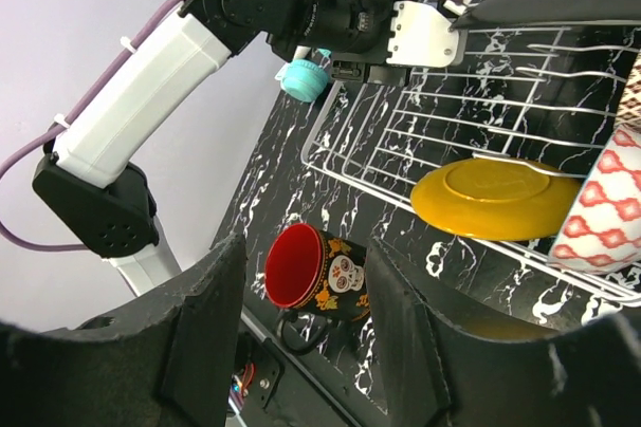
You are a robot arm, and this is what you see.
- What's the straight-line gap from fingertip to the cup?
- around 319mm
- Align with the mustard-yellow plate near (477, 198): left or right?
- right
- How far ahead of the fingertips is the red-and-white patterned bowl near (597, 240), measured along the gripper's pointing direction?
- around 65mm
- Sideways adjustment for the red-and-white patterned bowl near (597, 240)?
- right: 190mm
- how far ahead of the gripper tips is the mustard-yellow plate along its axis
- around 137mm
